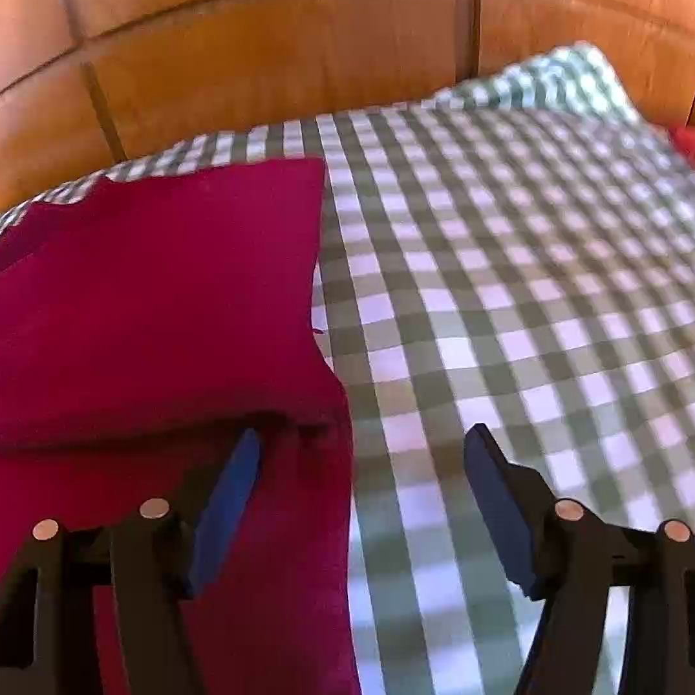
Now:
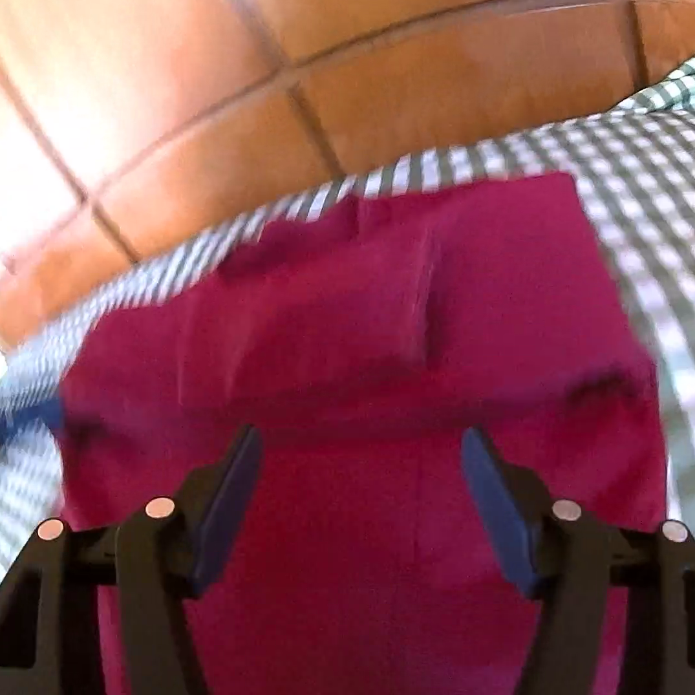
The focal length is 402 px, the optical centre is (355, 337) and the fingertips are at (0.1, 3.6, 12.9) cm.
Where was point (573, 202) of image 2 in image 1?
[315, 192]
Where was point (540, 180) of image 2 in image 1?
[281, 164]
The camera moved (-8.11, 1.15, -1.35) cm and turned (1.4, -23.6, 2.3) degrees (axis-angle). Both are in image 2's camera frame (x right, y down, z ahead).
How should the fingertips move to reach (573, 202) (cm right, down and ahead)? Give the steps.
Same point in image 1: (315, 192)
Lens distortion: too large to triangulate
Estimated depth ≈ 21.0 cm
Right of the camera ≈ 13.4 cm
Down from the camera ≈ -8.3 cm
From the fingertips = (right, down, depth) − fingertips = (13.4, -8.3, 21.0) − (0.1, 3.6, 12.9) = (13.3, -11.9, 8.1) cm
If I closed now, would that point be between the fingertips? no
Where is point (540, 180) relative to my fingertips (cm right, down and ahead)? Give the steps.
Same point in image 1: (281, 164)
Lens distortion: too large to triangulate
Estimated depth ≈ 23.2 cm
Right of the camera ≈ 12.2 cm
Down from the camera ≈ -10.4 cm
From the fingertips = (right, down, depth) − fingertips = (12.2, -10.4, 23.2) − (0.1, 3.6, 12.9) = (12.1, -14.0, 10.3) cm
If I closed now, would that point be between the fingertips? no
